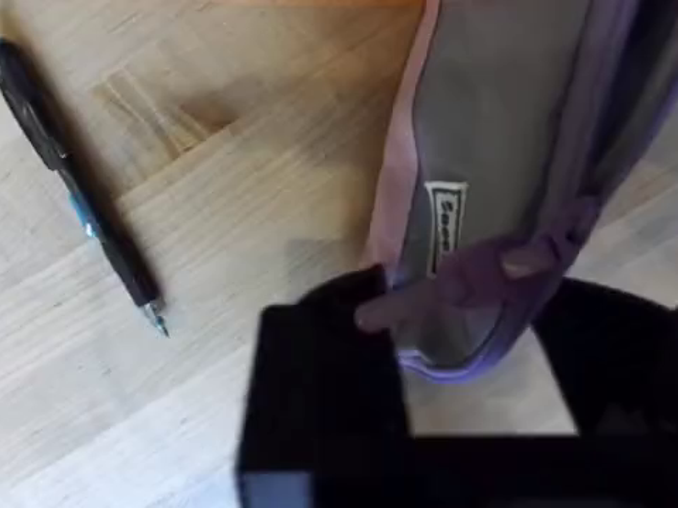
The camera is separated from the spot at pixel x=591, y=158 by 7in.
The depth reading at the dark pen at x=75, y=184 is 9in.
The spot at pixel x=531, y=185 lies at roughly 7in from the camera.
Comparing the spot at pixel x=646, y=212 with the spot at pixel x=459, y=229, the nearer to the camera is the spot at pixel x=459, y=229.
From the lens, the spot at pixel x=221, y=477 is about 11in away.
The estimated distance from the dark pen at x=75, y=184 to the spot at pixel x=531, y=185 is 8in.
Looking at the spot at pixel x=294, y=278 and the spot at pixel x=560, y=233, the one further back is the spot at pixel x=294, y=278.
